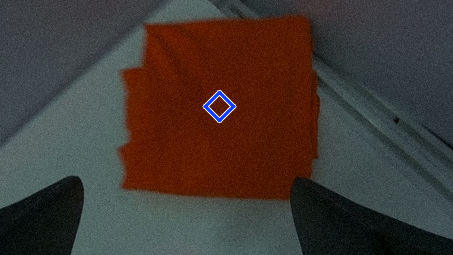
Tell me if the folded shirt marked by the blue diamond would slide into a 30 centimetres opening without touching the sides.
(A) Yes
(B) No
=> A
